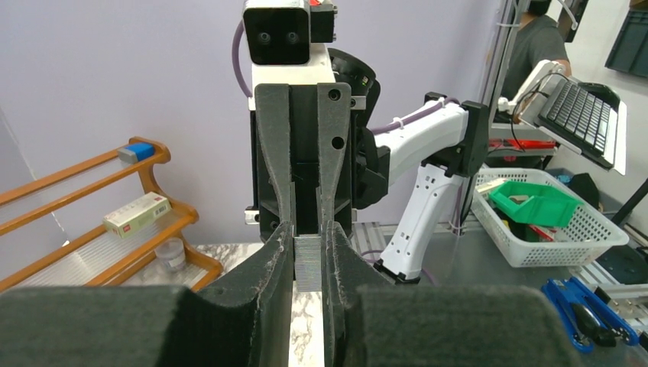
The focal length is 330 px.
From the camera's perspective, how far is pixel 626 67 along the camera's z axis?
6.651ft

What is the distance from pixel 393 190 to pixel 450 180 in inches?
14.77

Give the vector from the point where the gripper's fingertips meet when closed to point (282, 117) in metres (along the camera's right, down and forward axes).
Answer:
(-0.020, -0.061, 0.052)

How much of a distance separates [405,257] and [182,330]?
21.83 inches

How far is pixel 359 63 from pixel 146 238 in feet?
1.88

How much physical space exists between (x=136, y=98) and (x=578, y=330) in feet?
3.32

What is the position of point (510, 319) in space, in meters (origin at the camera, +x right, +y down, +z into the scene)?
(0.018, 0.013, 0.032)

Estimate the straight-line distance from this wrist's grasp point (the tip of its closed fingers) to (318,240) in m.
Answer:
0.006

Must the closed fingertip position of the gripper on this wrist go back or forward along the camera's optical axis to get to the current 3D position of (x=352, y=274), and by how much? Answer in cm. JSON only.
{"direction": "back", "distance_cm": 6.3}

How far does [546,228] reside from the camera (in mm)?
879

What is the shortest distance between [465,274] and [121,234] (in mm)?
735

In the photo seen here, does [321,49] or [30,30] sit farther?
[30,30]

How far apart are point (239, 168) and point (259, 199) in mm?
618

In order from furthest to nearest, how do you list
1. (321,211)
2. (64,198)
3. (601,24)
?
(601,24)
(64,198)
(321,211)

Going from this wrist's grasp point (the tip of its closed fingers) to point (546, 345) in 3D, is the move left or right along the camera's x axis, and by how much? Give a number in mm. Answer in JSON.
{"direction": "right", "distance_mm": 28}

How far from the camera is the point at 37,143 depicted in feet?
2.41

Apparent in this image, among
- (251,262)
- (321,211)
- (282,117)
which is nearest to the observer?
(251,262)

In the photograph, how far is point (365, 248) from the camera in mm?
846

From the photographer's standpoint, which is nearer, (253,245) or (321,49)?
(321,49)

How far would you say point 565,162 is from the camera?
243.8 cm

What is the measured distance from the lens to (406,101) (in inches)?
29.33

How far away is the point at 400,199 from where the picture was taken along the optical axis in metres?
0.91

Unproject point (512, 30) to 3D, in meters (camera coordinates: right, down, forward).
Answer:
(0.364, -0.308, 0.644)

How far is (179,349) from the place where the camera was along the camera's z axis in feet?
0.11

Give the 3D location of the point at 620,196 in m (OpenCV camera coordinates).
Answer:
(1.928, 0.064, 2.153)

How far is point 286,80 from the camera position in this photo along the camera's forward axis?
220 millimetres

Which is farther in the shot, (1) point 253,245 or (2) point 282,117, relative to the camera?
(1) point 253,245
